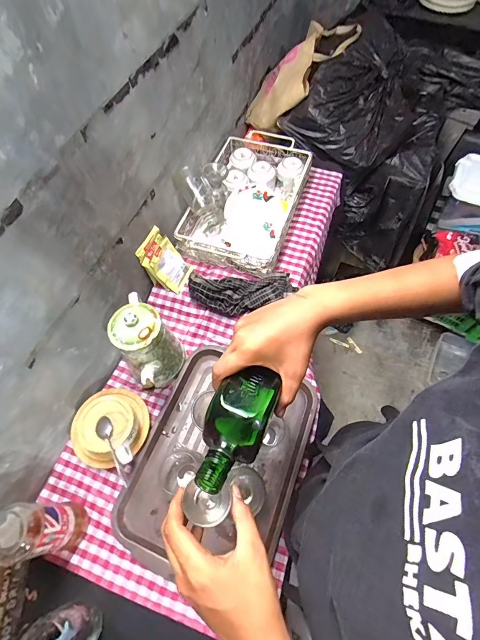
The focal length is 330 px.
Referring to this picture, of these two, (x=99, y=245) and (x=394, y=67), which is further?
(x=394, y=67)

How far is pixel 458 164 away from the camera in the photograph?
1285 millimetres

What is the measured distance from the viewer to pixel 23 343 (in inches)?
19.90

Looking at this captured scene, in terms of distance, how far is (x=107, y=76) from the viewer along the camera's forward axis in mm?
513

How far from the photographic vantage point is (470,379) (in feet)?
0.936

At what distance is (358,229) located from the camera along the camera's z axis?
1.204 metres

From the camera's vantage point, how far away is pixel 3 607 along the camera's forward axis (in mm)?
540

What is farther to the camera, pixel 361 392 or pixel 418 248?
pixel 361 392

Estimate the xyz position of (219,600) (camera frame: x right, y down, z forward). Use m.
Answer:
(-0.017, 0.224, 0.264)

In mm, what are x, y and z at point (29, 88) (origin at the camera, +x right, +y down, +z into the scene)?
(-257, -282, 402)

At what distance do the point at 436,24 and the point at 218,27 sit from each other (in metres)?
1.019

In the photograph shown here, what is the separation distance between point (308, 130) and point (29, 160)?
2.645ft

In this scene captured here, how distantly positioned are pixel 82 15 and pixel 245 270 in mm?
534

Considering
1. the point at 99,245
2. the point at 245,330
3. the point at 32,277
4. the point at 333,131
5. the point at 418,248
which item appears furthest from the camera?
the point at 418,248

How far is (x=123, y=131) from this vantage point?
581 mm

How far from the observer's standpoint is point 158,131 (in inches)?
26.68

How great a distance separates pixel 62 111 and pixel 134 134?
0.177 m

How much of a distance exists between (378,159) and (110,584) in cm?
127.8

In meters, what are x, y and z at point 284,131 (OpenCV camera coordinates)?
(0.136, -0.578, 1.014)

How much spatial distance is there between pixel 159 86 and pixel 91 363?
22.63 inches

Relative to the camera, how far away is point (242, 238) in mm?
844

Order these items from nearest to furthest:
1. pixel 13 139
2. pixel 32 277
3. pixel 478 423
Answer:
pixel 478 423 < pixel 13 139 < pixel 32 277
